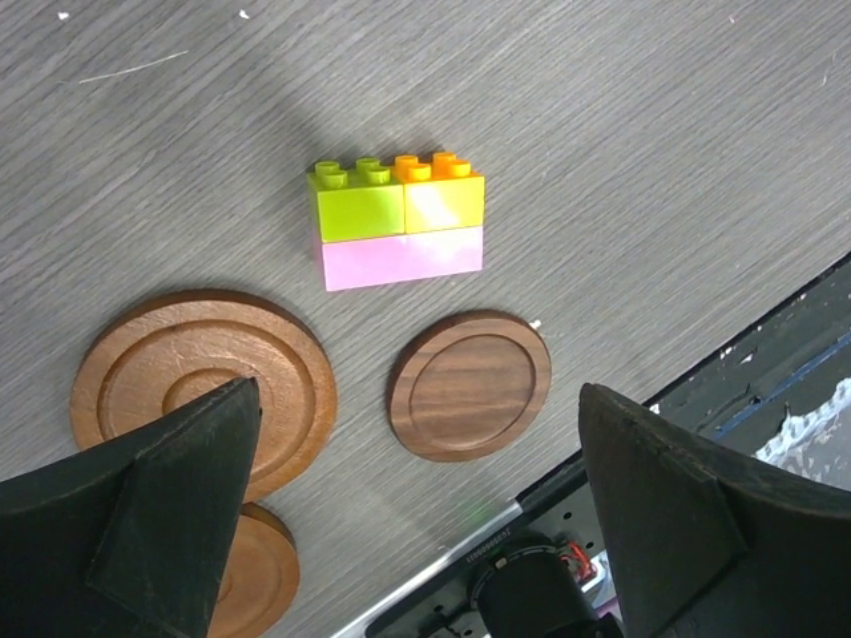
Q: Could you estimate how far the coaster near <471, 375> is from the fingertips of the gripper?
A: 14.5 centimetres
